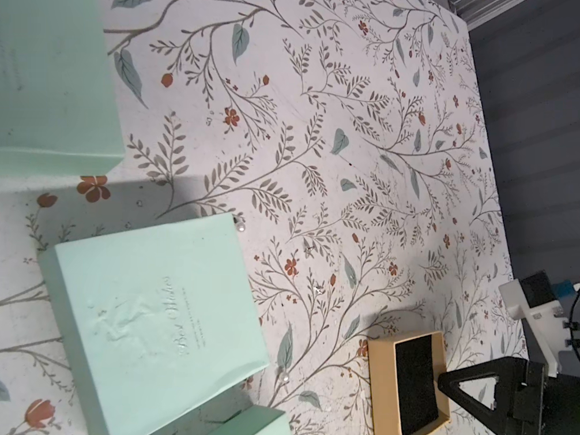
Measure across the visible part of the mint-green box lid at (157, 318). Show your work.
Physical size ≈ 9.1 cm
Endpoints: (133, 230), (183, 414)
Apparent size = √((183 − 133)² + (414 − 230)²) = 191 px
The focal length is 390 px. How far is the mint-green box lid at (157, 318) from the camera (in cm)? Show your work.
Distance from the camera = focal length × physical size ÷ apparent size = 390 × 9.1 ÷ 191 = 18.6 cm
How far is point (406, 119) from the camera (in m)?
0.470
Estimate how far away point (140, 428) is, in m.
0.183
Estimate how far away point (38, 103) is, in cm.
17.1
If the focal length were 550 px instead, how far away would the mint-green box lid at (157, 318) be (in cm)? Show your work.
Distance from the camera = focal length × physical size ÷ apparent size = 550 × 9.1 ÷ 191 = 26.2 cm
